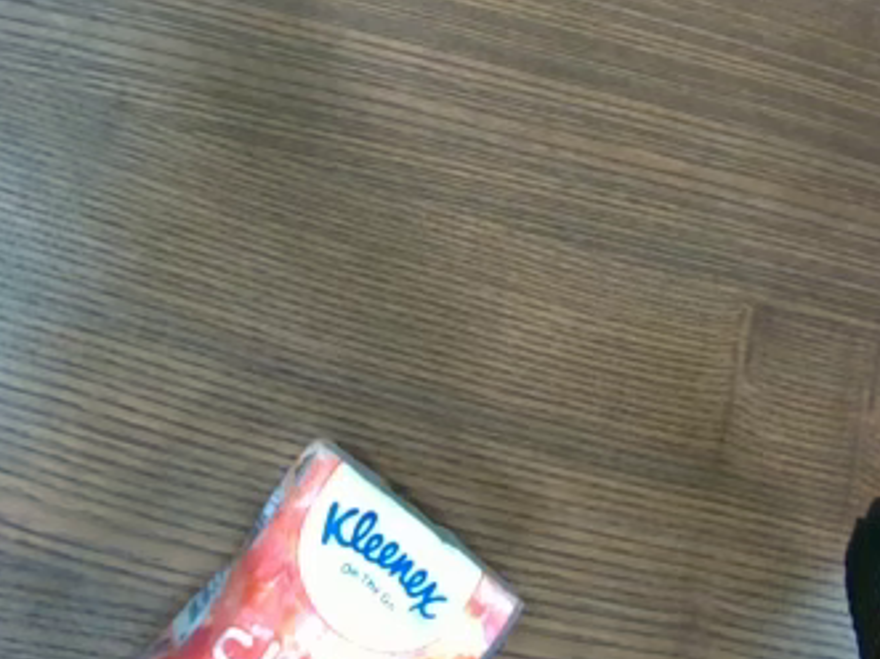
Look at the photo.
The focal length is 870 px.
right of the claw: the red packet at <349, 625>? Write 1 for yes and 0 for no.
0
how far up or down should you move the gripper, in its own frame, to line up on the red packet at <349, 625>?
down: 6.2 centimeters
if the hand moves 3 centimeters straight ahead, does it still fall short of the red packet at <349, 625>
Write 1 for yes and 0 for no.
1
